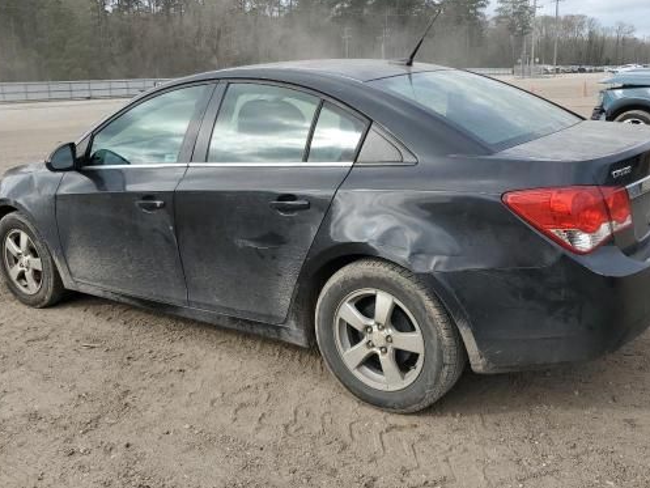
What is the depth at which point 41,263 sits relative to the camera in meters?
4.65

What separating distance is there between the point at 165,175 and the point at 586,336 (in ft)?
7.45

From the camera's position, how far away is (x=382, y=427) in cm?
315

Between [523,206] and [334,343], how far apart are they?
1.10 meters

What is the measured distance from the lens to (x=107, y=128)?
14.0 feet

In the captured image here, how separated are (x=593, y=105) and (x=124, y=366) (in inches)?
865

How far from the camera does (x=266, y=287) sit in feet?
11.4

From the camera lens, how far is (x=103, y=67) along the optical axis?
7007 centimetres

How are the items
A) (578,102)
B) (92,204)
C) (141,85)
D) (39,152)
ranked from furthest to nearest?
(141,85)
(578,102)
(39,152)
(92,204)

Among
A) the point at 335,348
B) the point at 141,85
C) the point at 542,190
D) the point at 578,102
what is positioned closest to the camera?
the point at 542,190

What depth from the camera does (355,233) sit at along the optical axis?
309 cm

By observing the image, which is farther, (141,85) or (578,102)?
(141,85)

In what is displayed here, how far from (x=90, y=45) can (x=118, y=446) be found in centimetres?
7016

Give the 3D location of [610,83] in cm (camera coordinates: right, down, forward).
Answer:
(457, -258, 1124)

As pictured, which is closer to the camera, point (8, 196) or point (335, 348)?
point (335, 348)

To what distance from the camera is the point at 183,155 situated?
3.79 m

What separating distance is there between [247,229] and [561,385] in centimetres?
171

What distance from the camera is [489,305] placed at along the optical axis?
9.38ft

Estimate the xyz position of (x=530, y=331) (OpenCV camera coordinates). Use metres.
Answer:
(0.83, 0.36, 2.86)

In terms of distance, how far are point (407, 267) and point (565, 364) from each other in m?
0.77

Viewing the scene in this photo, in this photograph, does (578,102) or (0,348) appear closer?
(0,348)

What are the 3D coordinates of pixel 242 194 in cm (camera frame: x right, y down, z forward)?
(-40, -24, 346)

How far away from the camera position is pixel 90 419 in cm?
334
